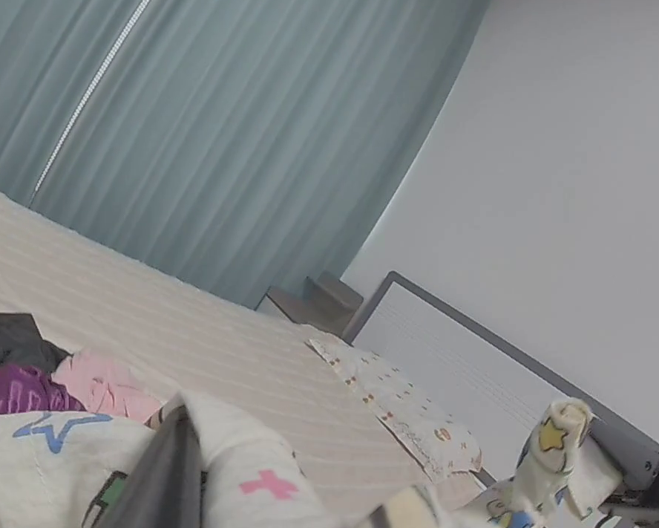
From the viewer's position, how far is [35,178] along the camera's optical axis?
1.112 m

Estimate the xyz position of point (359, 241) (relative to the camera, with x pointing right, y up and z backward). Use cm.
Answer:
(17.2, 12.4, -224.3)

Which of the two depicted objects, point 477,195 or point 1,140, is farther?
point 477,195

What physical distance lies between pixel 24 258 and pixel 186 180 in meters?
0.876

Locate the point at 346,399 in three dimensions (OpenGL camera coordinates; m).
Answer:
(0.069, -0.448, -1.298)

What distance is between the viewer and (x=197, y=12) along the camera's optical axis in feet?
4.024

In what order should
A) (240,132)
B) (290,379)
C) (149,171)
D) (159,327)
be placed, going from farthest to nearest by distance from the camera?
1. (240,132)
2. (149,171)
3. (290,379)
4. (159,327)

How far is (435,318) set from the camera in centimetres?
176.6

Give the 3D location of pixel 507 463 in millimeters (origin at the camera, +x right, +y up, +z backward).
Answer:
(670, -711, -1338)

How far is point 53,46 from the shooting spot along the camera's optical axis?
963 millimetres

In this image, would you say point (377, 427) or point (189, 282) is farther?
point (189, 282)

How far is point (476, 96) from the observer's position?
2.047 meters

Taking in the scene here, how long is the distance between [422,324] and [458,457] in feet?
2.183

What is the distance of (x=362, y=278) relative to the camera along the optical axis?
2.157 meters

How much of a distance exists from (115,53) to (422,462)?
171.6 centimetres

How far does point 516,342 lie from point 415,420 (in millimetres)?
567

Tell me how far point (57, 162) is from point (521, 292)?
1.900 m

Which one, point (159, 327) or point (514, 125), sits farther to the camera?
point (514, 125)

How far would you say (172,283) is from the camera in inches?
49.19

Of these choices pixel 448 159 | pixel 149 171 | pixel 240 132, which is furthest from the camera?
pixel 448 159

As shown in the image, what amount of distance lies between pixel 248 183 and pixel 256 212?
0.152 m

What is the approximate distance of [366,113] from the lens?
1.901 metres

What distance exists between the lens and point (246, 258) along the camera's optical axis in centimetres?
183.8
